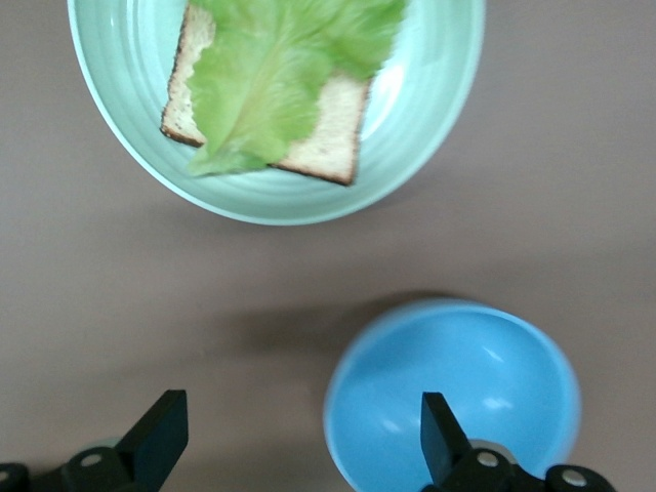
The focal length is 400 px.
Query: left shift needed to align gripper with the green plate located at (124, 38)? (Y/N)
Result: Y
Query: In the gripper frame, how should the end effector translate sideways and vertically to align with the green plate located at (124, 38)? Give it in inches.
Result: left: 3.9 inches / up: 6.6 inches
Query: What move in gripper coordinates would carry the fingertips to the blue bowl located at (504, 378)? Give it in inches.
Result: right: 4.7 inches / down: 1.0 inches / forward: 3.2 inches
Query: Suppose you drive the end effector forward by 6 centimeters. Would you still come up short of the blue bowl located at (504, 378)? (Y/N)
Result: Y
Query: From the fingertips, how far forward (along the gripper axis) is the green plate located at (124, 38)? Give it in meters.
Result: around 0.056 meters
